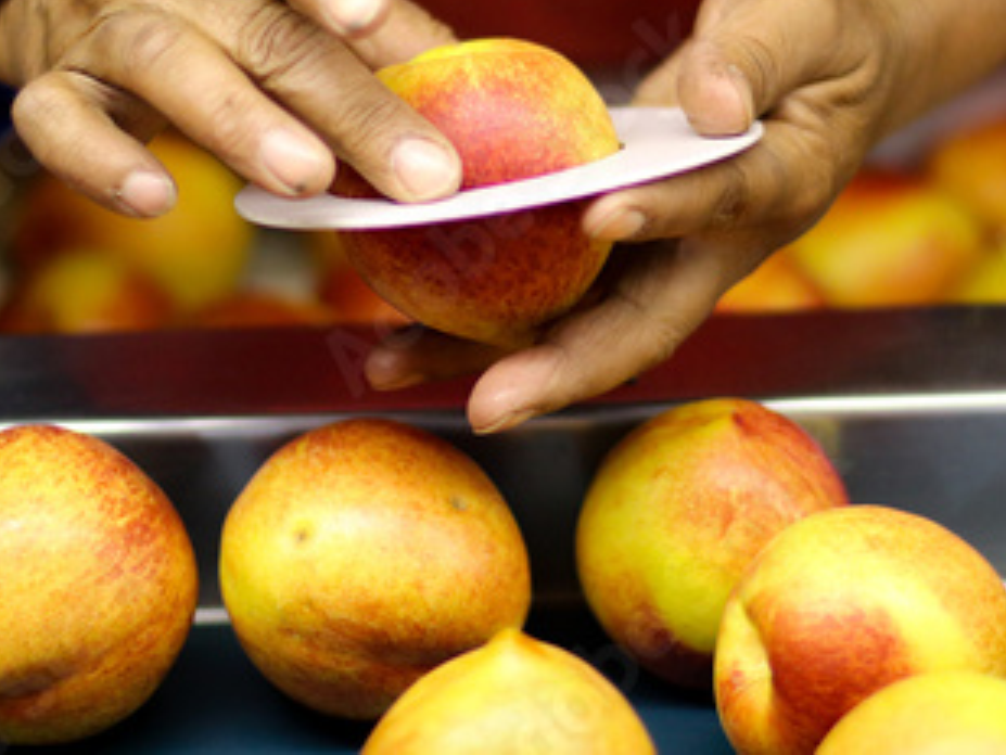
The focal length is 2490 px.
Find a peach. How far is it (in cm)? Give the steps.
Pixel: (369, 564)
Edge pixels: (232, 623), (506, 506)
Apparent size = sqrt((506 - 232)**2 + (623 - 506)**2) = 298 px
Physical size ~ 6.5 cm
Distance from the camera = focal length * physical size / apparent size = 2490 * 6.5 / 298 = 54.3 cm
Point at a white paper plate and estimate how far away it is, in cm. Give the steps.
Pixel: (629, 167)
Edge pixels: (239, 213), (760, 135)
Apparent size = sqrt((760 - 239)**2 + (213 - 135)**2) = 527 px
Physical size ~ 11.6 cm
Distance from the camera = focal length * physical size / apparent size = 2490 * 11.6 / 527 = 54.8 cm
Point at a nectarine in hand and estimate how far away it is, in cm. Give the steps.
Pixel: (493, 148)
Edge pixels: (463, 336), (519, 43)
Apparent size = sqrt((519 - 463)**2 + (336 - 43)**2) = 298 px
Physical size ~ 6.8 cm
Distance from the camera = focal length * physical size / apparent size = 2490 * 6.8 / 298 = 56.8 cm
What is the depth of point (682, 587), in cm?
55.8
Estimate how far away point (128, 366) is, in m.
0.633
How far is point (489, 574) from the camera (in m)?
0.549
